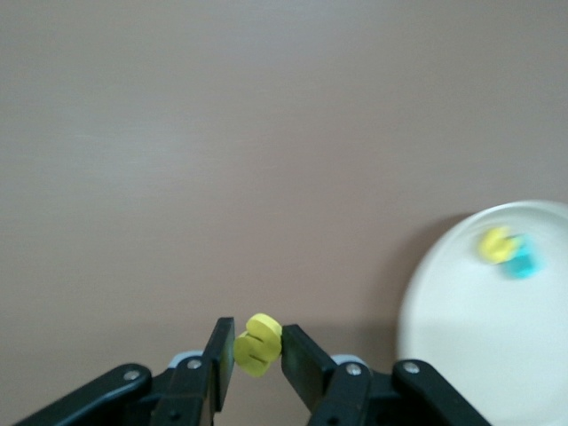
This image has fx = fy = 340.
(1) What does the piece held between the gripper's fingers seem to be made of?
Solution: Plastic or foam
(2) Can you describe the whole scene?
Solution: A black two-fingered gripper is holding a small curvy yellow piece above a plain brownish-grey surface. To the right is a round white plate, partly out of frame, with a yellow piece and a teal piece on it.
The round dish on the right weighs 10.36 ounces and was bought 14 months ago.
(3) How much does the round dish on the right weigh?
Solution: The round dish weighs 10.36 ounces.
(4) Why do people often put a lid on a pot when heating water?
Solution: A lid keeps heat in, so the water boils sooner.
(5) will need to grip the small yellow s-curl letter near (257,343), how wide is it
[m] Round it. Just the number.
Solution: 0.02
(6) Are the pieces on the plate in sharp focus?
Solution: No, they are blurry
